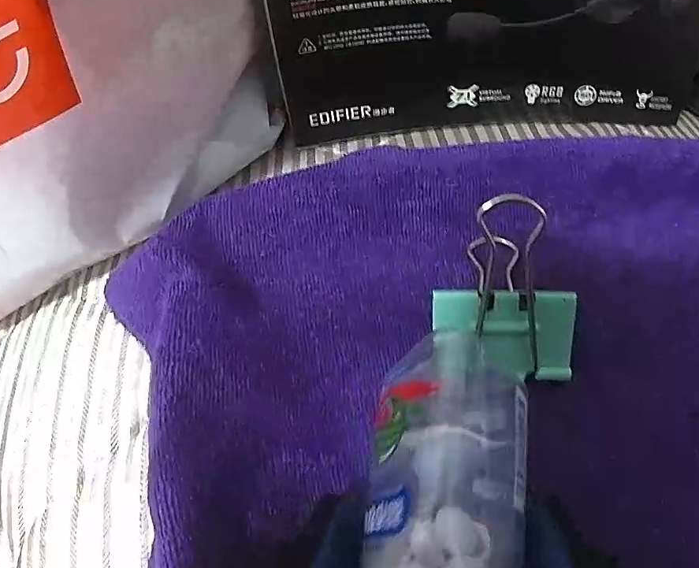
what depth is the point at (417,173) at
6.2 inches
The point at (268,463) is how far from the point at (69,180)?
4.8 inches
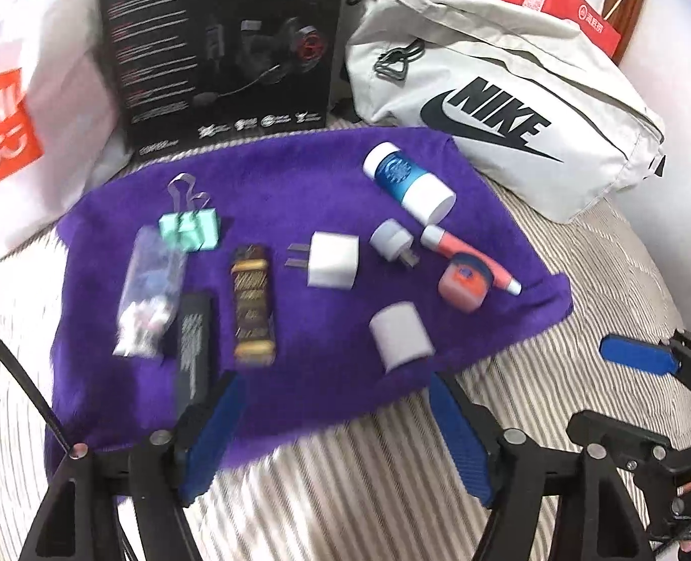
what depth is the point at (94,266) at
6.5 inches
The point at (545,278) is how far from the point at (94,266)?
12.9 inches
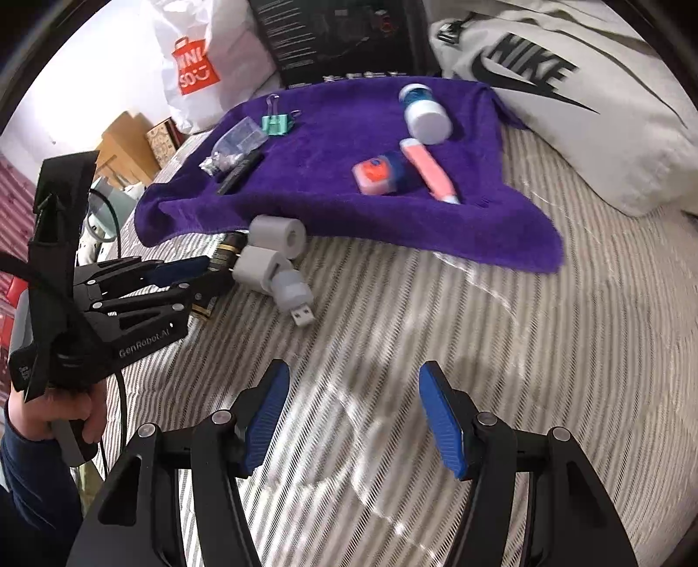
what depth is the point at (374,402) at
5.4 inches
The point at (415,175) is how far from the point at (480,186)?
2.2 inches
